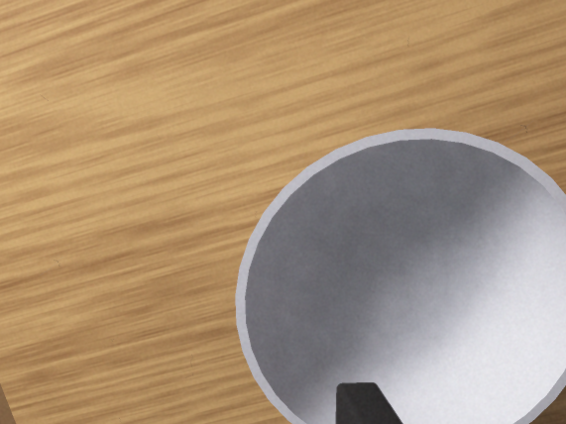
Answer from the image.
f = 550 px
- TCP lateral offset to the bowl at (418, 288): right 85 mm
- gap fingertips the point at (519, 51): 160 mm
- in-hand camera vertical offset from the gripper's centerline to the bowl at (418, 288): up 11 mm
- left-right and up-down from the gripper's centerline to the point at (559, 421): right 141 mm, then down 40 mm
